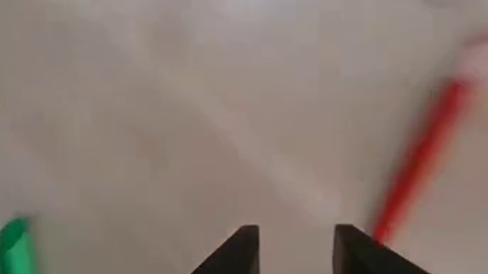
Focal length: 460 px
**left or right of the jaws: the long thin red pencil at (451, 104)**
right

